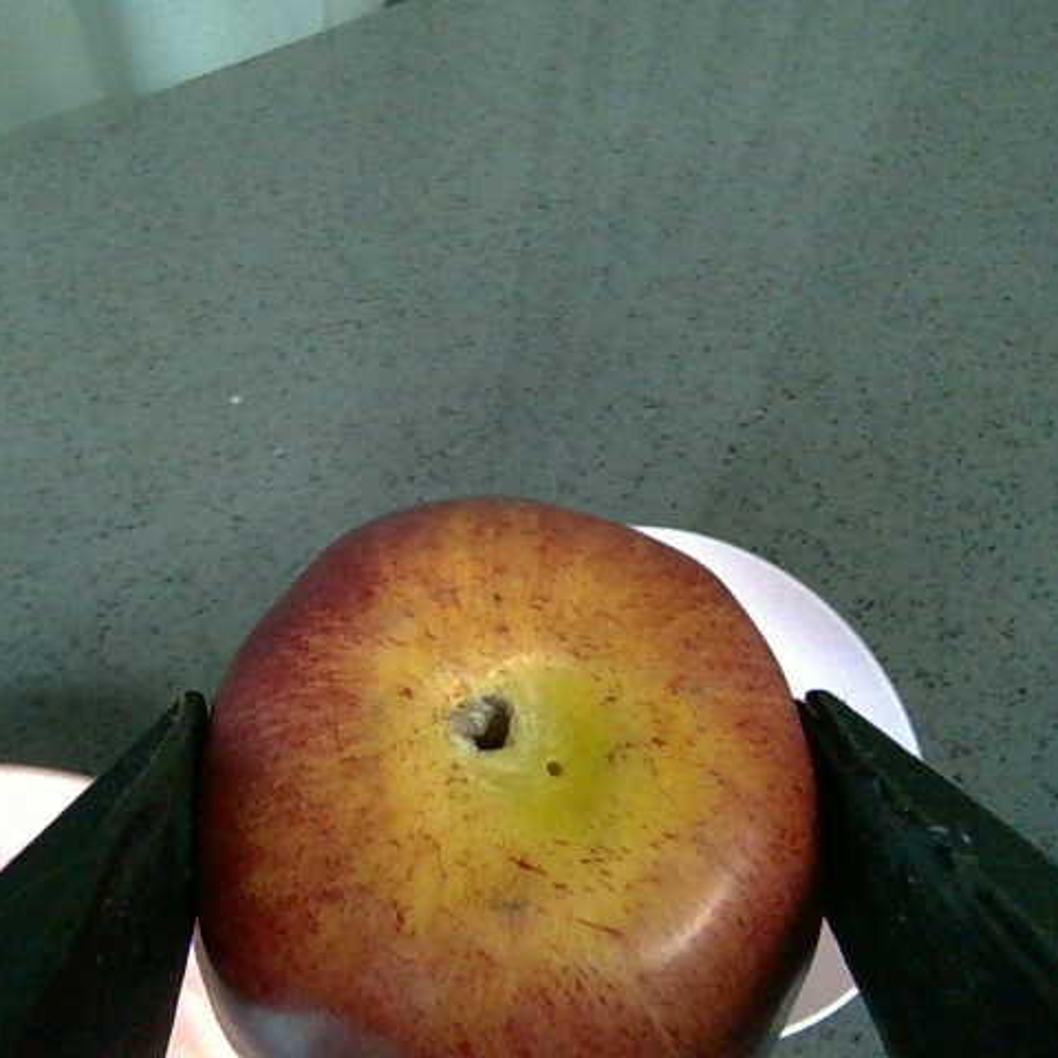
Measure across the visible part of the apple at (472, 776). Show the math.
Actual size: about 6.0 cm
Edge pixels: (201, 776), (812, 776)
Size in pixels = 812 - 201 = 611 px
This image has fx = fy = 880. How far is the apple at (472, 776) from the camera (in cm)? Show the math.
Distance = focal length * actual size / size in pixels = 880 * 6.0 / 611 = 8.6 cm
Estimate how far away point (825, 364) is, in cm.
32.6
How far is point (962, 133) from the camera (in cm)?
40.2
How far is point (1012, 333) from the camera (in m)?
0.336
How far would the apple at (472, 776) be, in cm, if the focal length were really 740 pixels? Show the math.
Distance = focal length * actual size / size in pixels = 740 * 6.0 / 611 = 7.3 cm
